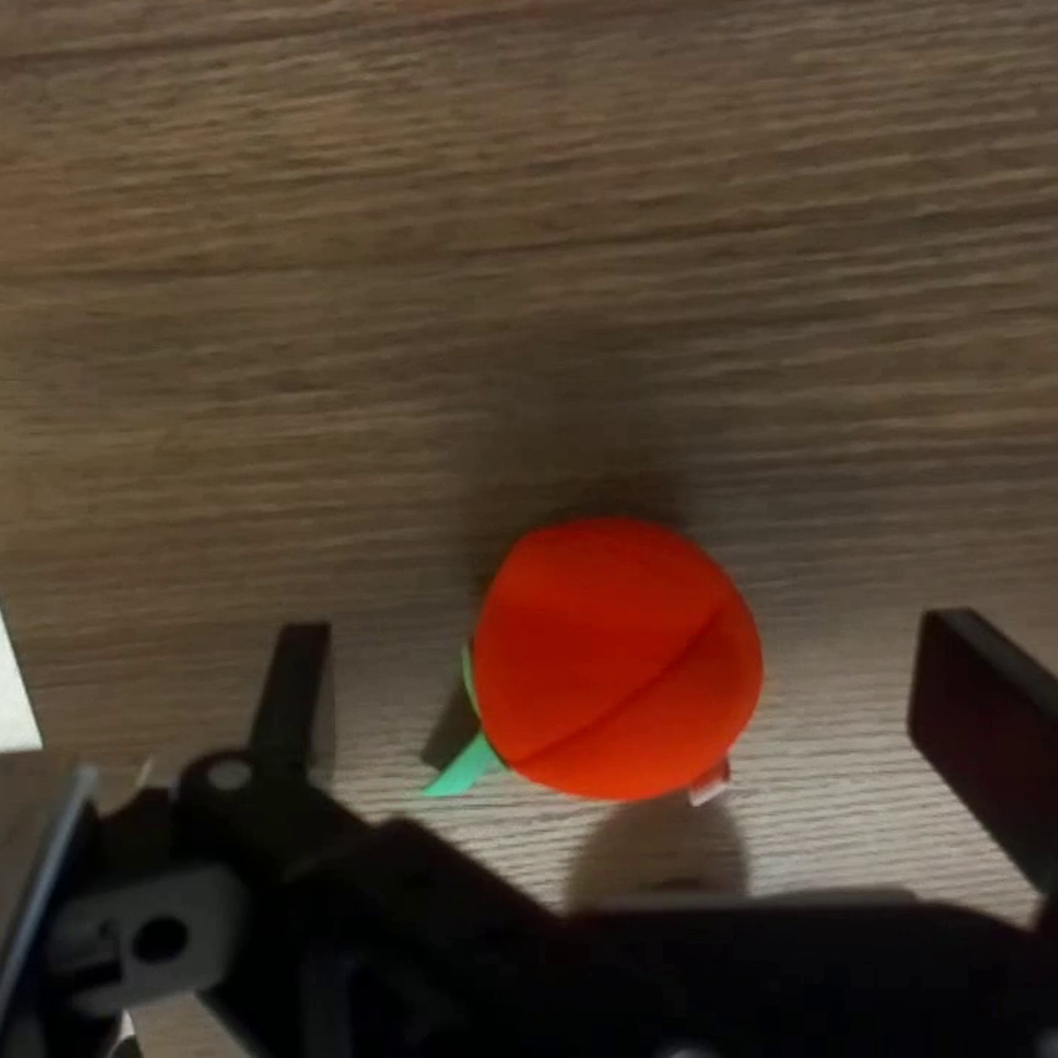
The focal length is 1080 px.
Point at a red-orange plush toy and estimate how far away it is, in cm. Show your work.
Position in the image: (614, 648)
Edge pixels: (467, 654), (762, 662)
Span in the image = sqrt((762 - 467)^2 + (662 - 654)^2) = 295 px
Real span: about 4.9 cm
Depth = focal length * real span / span in the image = 1080 * 4.9 / 295 = 17.9 cm
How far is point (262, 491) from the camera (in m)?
0.21
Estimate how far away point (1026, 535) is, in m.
0.21
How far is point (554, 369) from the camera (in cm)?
19.6
